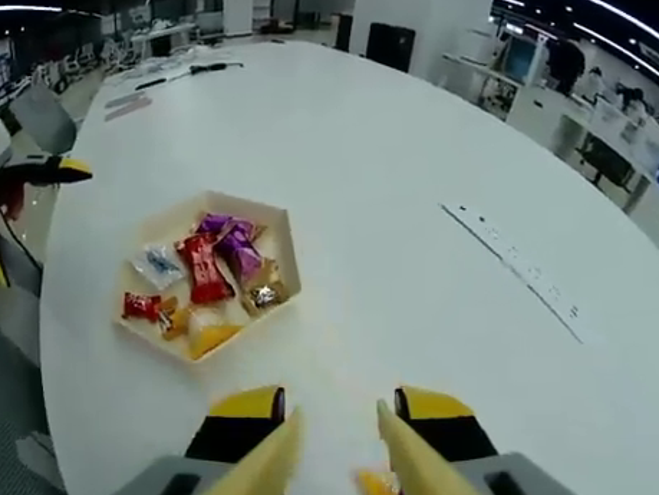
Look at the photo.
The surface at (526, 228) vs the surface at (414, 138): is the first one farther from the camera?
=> No.
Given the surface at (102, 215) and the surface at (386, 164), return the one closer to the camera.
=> surface at (102, 215)
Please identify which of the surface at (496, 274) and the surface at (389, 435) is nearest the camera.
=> surface at (389, 435)
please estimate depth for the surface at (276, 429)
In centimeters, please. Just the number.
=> 7.6
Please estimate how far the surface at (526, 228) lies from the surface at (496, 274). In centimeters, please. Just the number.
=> 14.8
